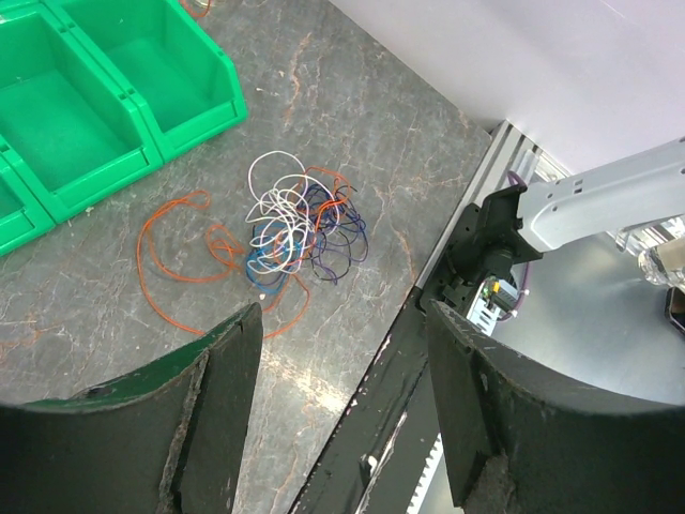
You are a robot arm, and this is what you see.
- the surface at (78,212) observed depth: 41 cm
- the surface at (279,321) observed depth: 48 cm
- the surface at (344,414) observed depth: 47 cm
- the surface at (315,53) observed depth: 63 cm
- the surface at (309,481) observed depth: 43 cm
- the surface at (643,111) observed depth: 62 cm
